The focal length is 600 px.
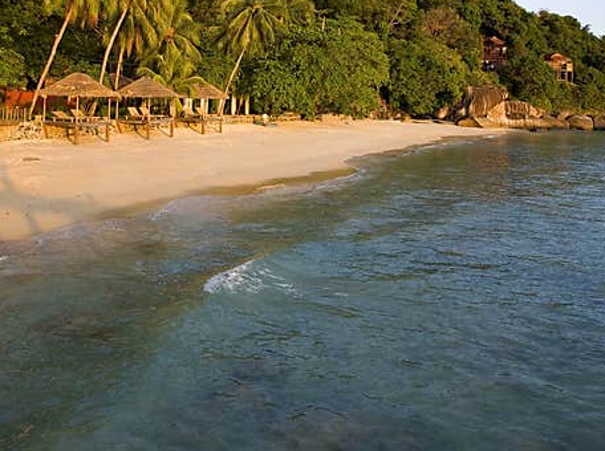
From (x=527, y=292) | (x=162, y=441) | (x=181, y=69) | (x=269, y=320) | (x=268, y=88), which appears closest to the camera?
(x=162, y=441)

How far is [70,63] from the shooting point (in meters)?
28.7

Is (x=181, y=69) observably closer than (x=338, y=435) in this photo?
No

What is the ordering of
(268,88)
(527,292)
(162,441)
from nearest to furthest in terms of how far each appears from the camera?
(162,441), (527,292), (268,88)

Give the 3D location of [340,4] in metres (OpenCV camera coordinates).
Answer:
(3.34, -19.49, 51.18)

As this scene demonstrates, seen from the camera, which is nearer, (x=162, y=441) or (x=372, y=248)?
(x=162, y=441)

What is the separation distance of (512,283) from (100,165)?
12.4 metres

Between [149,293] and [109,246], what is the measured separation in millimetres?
2453

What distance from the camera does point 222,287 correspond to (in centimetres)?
898

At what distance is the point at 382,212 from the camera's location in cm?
1565

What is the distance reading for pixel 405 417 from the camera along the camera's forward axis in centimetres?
607

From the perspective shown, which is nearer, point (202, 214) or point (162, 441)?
point (162, 441)

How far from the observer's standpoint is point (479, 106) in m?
55.9

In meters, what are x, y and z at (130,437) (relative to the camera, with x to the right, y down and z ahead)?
(-1.51, 1.82, 5.32)

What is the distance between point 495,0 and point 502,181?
53.6m

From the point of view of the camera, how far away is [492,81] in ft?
198

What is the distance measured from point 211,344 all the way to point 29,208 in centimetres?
708

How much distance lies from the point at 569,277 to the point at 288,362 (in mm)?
6367

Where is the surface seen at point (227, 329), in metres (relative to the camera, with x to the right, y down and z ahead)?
(-0.96, 1.27, 7.62)

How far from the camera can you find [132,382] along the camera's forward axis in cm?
611

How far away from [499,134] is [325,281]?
44.6 m

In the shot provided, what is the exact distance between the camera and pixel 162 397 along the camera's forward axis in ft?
19.6

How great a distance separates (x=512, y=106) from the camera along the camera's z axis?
2350 inches
